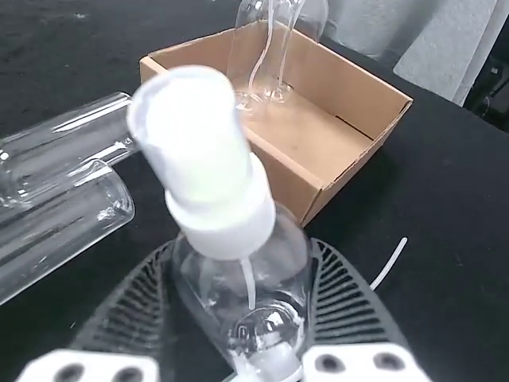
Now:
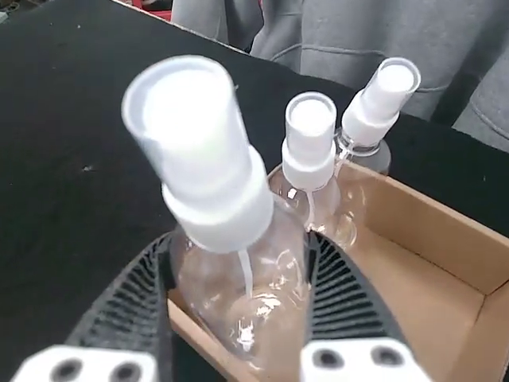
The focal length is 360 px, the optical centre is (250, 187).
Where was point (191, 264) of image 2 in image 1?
moved
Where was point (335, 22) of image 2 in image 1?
out of view
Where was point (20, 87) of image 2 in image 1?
out of view
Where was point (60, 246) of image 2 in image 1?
[33, 47]
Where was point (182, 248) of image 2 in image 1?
on the gripper
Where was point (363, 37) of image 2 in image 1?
out of view
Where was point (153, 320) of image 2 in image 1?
on the gripper
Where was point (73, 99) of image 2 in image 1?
out of view
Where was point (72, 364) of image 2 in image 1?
on the gripper
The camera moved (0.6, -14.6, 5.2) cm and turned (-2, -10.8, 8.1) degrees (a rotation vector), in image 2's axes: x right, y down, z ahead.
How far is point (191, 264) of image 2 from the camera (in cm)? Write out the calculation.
Match in image 1: it moved, so can't triangulate
Depth ≈ 10.5 cm
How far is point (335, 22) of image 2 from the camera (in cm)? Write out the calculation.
Match in image 1: out of view, so can't triangulate
Depth ≈ 51.3 cm
